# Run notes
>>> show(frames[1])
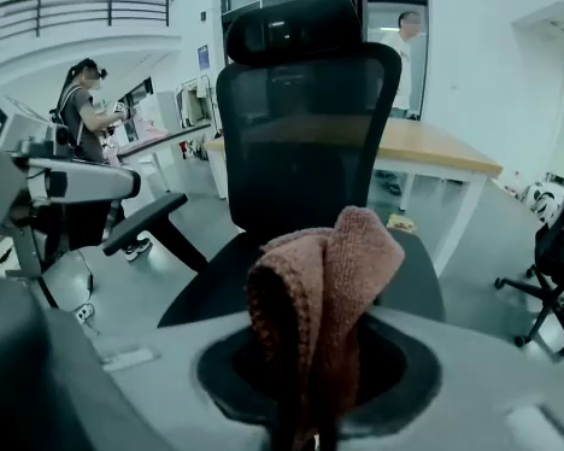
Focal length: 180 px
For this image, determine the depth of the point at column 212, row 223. That's 62.5 in.
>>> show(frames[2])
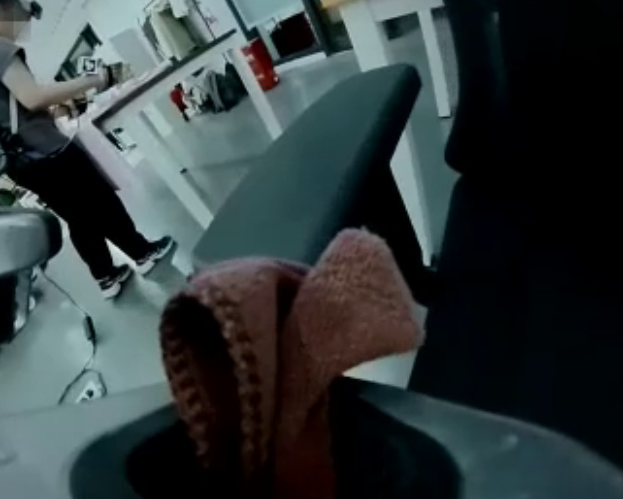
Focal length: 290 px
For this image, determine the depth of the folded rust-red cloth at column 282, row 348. Looks like 3.4 in.
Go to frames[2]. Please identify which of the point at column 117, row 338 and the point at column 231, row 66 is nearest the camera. Closer: the point at column 117, row 338
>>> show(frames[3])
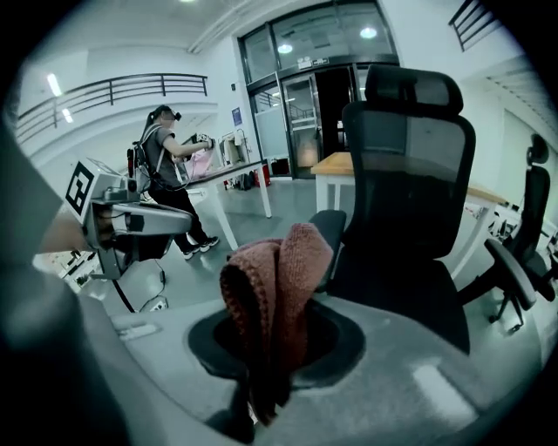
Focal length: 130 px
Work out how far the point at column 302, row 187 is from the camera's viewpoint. Depth: 104.6 in.
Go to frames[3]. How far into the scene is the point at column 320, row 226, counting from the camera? Looks like 10.8 in.
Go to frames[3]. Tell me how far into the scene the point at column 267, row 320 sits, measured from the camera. 2.8 in from the camera.
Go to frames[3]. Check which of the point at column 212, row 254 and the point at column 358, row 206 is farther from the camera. The point at column 212, row 254 is the more distant one.
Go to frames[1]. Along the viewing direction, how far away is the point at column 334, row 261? 3.0 in.
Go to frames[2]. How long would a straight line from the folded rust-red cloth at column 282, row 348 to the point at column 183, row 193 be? ~46.1 in
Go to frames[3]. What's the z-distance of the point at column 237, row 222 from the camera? That's 72.4 in.
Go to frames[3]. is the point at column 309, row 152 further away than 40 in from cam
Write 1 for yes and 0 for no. 1
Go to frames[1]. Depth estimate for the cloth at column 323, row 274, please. The cloth at column 323, row 274 sits about 3.0 in away.
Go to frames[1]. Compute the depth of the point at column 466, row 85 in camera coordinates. It's roughly 44.9 in from the lens.
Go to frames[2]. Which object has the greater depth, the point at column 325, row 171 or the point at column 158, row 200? The point at column 158, row 200 sits farther back.
